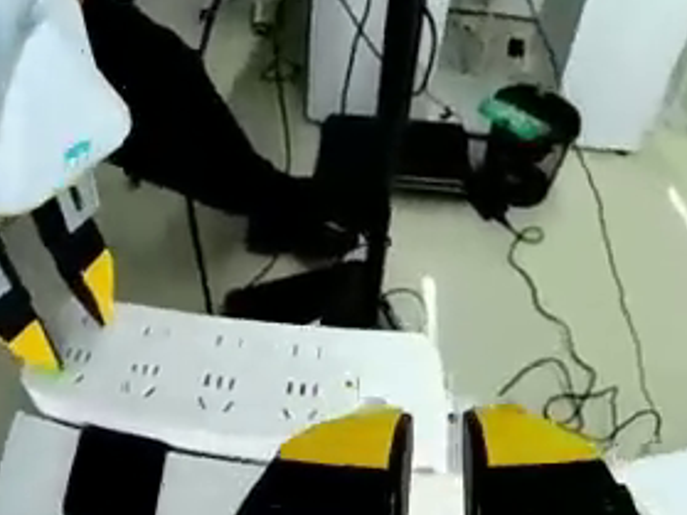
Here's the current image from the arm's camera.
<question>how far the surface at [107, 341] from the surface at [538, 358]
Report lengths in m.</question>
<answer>1.039 metres</answer>
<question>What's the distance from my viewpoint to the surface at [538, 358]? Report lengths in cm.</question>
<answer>111.6 centimetres</answer>
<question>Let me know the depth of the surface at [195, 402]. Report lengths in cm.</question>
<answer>24.5 centimetres</answer>
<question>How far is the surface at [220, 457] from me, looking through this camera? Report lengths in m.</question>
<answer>0.242 metres</answer>
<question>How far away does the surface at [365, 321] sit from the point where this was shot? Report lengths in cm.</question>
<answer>101.7 centimetres</answer>
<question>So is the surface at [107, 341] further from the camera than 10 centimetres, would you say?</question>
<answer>yes</answer>
